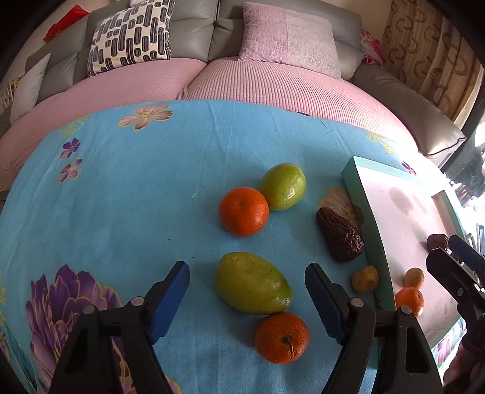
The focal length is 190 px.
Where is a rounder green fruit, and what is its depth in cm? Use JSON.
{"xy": [283, 186], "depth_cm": 14.9}
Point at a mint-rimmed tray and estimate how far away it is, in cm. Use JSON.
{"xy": [360, 197], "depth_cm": 16.4}
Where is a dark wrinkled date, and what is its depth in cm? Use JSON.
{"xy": [339, 235], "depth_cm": 13.9}
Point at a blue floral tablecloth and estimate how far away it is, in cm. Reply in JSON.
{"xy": [127, 194], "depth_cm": 15.5}
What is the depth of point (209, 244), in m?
0.143
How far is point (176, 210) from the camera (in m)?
0.154
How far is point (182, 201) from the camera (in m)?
0.160
